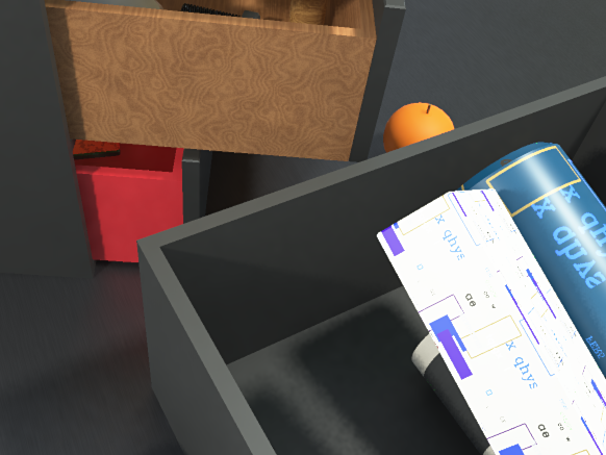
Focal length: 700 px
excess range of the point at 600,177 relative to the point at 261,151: 3.6 inches
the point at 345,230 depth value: 18.4 inches
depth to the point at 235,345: 19.9 inches
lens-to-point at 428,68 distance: 31.2 inches
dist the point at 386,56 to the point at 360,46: 0.7 inches
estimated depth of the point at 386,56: 16.2 inches
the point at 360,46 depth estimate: 16.0 inches
